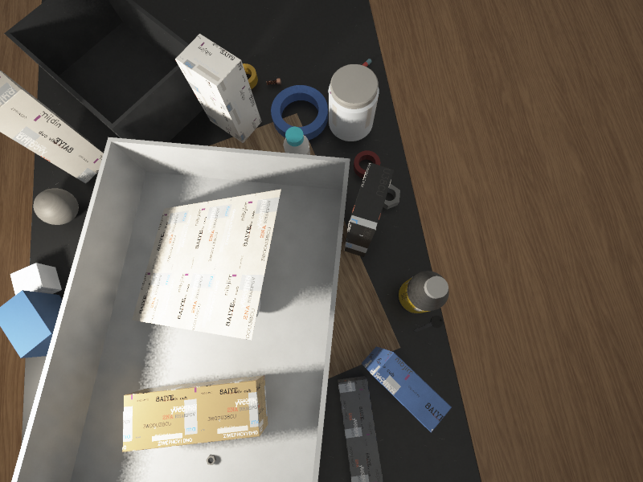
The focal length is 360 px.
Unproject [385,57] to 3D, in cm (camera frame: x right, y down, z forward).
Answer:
(32.6, -93.7, 184.3)

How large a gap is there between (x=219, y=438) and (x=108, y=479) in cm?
22.2

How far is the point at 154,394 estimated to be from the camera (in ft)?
1.770

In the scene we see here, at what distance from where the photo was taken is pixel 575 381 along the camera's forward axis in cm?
144.8

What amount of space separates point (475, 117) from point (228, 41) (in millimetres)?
1361

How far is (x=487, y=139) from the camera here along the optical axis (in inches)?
67.58

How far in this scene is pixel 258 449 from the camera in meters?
0.582

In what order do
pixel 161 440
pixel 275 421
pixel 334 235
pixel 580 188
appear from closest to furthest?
pixel 161 440
pixel 275 421
pixel 334 235
pixel 580 188

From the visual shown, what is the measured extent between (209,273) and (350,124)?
35.7 centimetres

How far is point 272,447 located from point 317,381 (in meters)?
0.123

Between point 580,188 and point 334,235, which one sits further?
point 580,188

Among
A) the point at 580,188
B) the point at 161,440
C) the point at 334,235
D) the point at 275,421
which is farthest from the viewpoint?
the point at 580,188

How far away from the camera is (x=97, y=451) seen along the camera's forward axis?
58.8cm

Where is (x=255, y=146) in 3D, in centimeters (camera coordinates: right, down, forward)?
(-13.0, -18.7, 71.6)

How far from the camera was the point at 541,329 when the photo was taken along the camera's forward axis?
1499mm

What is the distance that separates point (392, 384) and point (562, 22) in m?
2.255

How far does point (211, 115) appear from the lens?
0.692 metres

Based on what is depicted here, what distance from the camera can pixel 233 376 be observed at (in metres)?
0.610

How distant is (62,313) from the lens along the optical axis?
0.527 metres

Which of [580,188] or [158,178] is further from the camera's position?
[580,188]

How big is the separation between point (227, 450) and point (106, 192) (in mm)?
464

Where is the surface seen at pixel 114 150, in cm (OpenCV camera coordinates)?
(-34.6, -15.1, 60.4)
